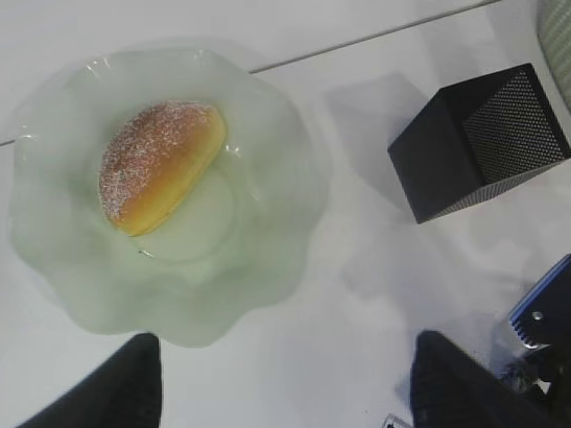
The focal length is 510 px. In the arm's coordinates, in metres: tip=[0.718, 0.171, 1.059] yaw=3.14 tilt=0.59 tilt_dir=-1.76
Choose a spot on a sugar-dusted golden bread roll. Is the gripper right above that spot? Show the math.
Sugar-dusted golden bread roll: at (163, 150)
Spot straight below the gripper: (235, 351)
Offset right in the image ≈ -0.056 m
Offset up in the image ≈ 0.135 m
Image right, in the arm's axes = (cos(yaw), sin(yaw)) = (cos(3.14), sin(3.14)) = (-1.000, 0.002)
Image up, in the arm's axes = (-sin(yaw), cos(yaw)) = (-0.002, -1.000)
Move = offset right * image right + offset up * image up = -0.056 * (-1.000, 0.002) + 0.135 * (-0.002, -1.000) = (0.056, -0.135) m
Target = tip + move = (0.718, 0.171) + (0.056, -0.135) = (0.774, 0.036) m
Distance to move = sqrt(0.056^2 + (-0.135)^2) = 0.146 m
Lined up (within 0.02 m)? 0.146 >= 0.02, so no
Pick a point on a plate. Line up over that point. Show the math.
Plate: at (228, 256)
Spot straight below the gripper: (235, 351)
Offset right in the image ≈ -0.008 m
Offset up in the image ≈ 0.073 m
Image right, in the arm's axes = (cos(yaw), sin(yaw)) = (cos(3.14), sin(3.14)) = (-1.000, 0.002)
Image up, in the arm's axes = (-sin(yaw), cos(yaw)) = (-0.002, -1.000)
Move = offset right * image right + offset up * image up = -0.008 * (-1.000, 0.002) + 0.073 * (-0.002, -1.000) = (0.008, -0.073) m
Target = tip + move = (0.718, 0.171) + (0.008, -0.073) = (0.726, 0.098) m
Distance to move = sqrt(0.008^2 + (-0.073)^2) = 0.073 m
Lined up to begin with (within 0.02 m)? 0.073 >= 0.02, so no
